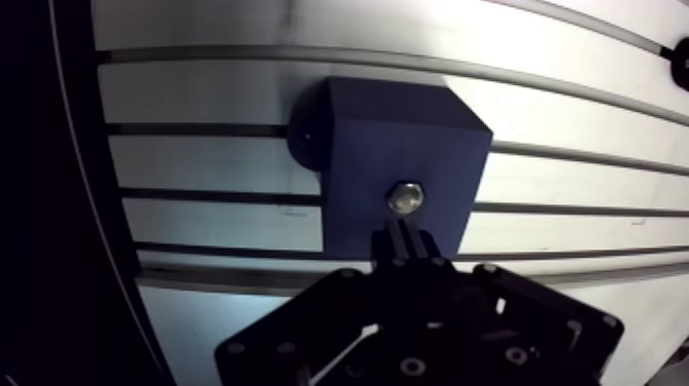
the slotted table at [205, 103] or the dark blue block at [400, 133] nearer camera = dark blue block
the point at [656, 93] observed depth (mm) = 228
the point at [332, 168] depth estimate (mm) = 178
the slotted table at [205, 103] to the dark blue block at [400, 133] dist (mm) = 126
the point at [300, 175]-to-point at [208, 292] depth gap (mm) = 42
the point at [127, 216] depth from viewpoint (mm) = 272
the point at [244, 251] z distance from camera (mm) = 302
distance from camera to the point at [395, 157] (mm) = 176
